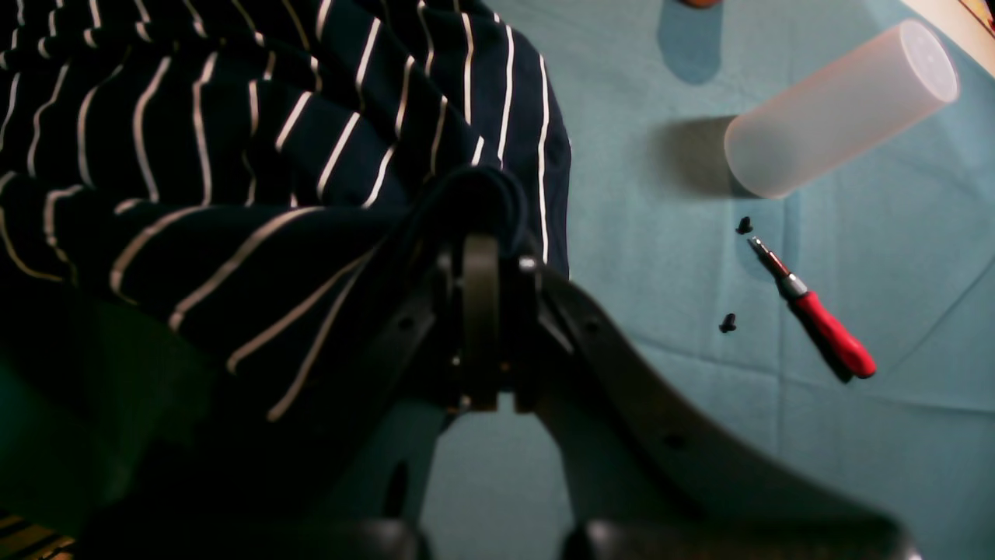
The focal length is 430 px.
* **the frosted cup measured width:** 6.9 centimetres
* **estimated depth of the red screwdriver:** 35.8 centimetres
* **true distance the frosted cup @ (x=838, y=108) to the red screwdriver @ (x=816, y=311):** 16.2 centimetres
